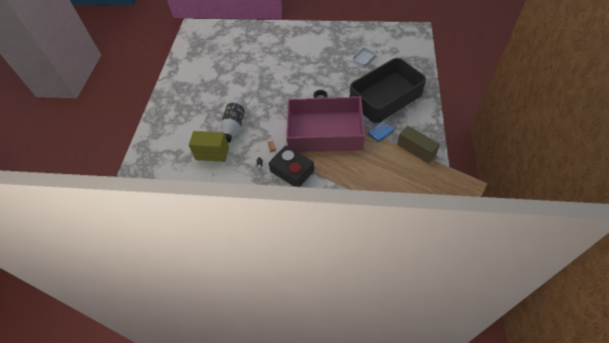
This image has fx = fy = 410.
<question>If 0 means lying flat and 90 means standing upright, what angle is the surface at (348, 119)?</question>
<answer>0 degrees.</answer>
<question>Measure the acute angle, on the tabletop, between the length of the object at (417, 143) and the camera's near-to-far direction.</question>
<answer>43 degrees.</answer>
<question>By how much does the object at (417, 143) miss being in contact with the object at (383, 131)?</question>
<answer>0.037 m.</answer>
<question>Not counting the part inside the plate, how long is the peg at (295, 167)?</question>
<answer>0.009 m.</answer>
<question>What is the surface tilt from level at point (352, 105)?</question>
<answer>90 degrees.</answer>
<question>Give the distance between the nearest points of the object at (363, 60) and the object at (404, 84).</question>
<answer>0.077 m.</answer>
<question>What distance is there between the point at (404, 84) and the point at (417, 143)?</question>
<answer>0.298 m.</answer>
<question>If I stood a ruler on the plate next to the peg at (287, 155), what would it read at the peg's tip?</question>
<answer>0.007 m.</answer>
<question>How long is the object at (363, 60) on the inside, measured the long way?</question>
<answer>0.070 m.</answer>
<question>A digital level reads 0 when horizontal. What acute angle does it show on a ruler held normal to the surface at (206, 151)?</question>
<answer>0 degrees.</answer>
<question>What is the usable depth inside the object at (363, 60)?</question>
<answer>0.014 m.</answer>
